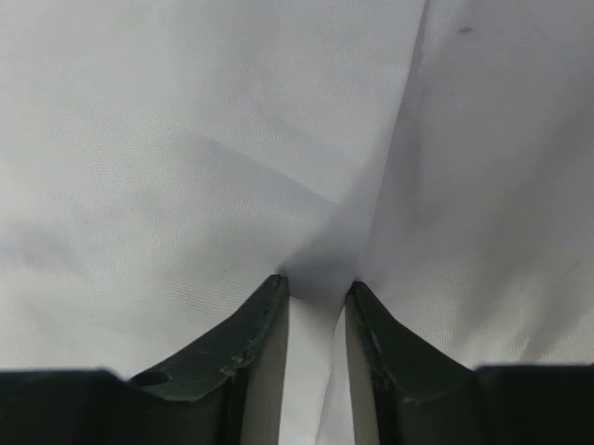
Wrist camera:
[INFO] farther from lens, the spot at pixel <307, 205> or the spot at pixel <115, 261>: the spot at pixel <115, 261>
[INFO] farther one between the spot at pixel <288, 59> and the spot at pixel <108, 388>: the spot at pixel <288, 59>
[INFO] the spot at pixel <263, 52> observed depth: 0.118 m
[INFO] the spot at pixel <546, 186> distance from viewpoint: 0.125 m
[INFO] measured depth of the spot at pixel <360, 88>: 0.117 m
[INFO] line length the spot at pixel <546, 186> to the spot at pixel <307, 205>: 0.064 m
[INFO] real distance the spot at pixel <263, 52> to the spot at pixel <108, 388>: 0.096 m
